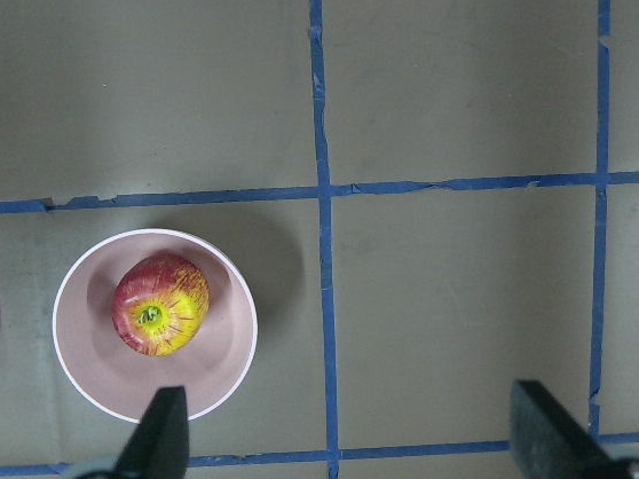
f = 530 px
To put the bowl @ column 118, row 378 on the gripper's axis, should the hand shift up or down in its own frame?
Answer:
In the tool frame, the vertical direction toward the bowl @ column 118, row 378 is down.
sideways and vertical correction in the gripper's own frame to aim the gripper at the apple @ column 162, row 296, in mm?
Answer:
Move 121 mm to the left and 33 mm down.
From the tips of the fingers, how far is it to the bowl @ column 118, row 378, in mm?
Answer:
About 321 mm.
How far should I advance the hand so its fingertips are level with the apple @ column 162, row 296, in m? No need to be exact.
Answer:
About 0.24 m along the axis.
